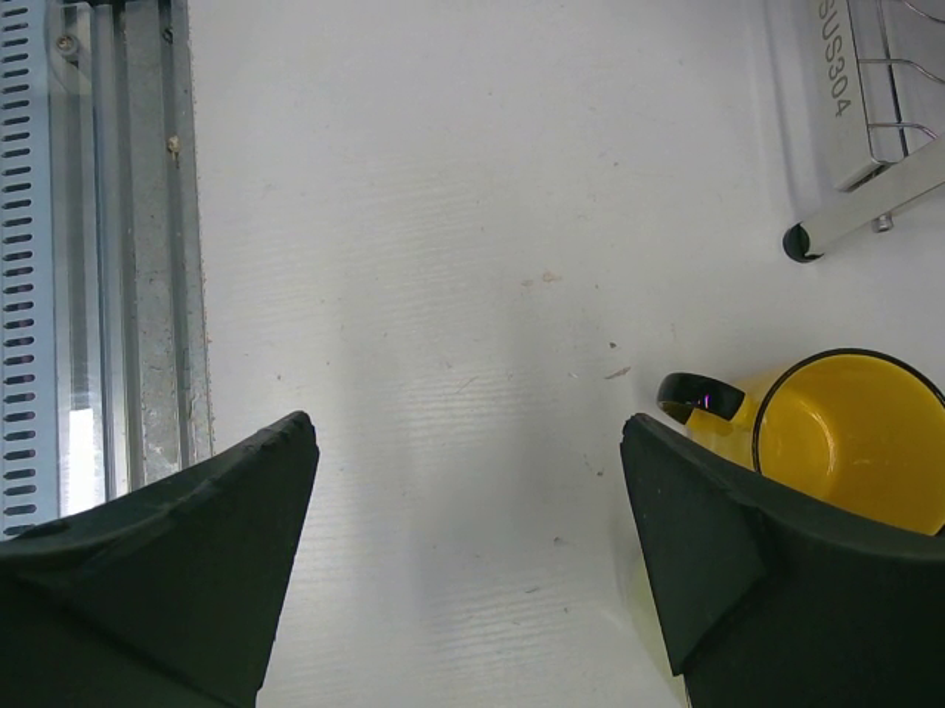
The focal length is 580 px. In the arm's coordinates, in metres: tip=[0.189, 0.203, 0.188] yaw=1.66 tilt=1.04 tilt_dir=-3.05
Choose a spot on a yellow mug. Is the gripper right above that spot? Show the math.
Yellow mug: at (845, 427)
Where the gripper would land: (477, 440)
Gap right in the picture: about 0.193 m
Gap up in the picture: about 0.006 m
Picture right, in the arm's axes = (cos(yaw), sin(yaw)) = (cos(1.66), sin(1.66)) = (-0.089, 0.996)
Picture up, in the arm's axes = (-sin(yaw), cos(yaw)) = (-0.996, -0.089)
Move = gap right * picture right + gap up * picture up = 0.193 * (-0.089, 0.996) + 0.006 * (-0.996, -0.089) = (-0.023, 0.192) m
Goal = tip + move = (0.189, 0.203) + (-0.023, 0.192) = (0.166, 0.395) m
Length of the move = sqrt((-0.023)^2 + 0.192^2) = 0.193 m
Lined up (within 0.02 m)? 0.193 >= 0.02, so no
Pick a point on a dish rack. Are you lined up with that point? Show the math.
Dish rack: at (880, 47)
Where the gripper would land: (477, 440)
Gap right in the picture: about 0.211 m
Gap up in the picture: about 0.200 m
Picture right, in the arm's axes = (cos(yaw), sin(yaw)) = (cos(1.66), sin(1.66)) = (-0.089, 0.996)
Picture up, in the arm's axes = (-sin(yaw), cos(yaw)) = (-0.996, -0.089)
Move = gap right * picture right + gap up * picture up = 0.211 * (-0.089, 0.996) + 0.200 * (-0.996, -0.089) = (-0.218, 0.192) m
Goal = tip + move = (0.189, 0.203) + (-0.218, 0.192) = (-0.029, 0.395) m
Length of the move = sqrt((-0.218)^2 + 0.192^2) = 0.290 m
Lined up (within 0.02 m)? 0.290 >= 0.02, so no
